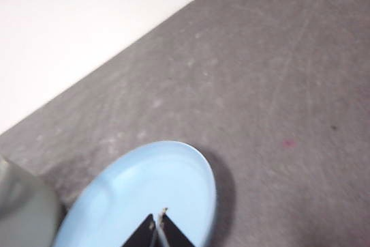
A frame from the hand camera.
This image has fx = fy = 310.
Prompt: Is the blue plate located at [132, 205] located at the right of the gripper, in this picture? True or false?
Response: False.

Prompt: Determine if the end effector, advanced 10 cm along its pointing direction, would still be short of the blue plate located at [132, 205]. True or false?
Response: True.

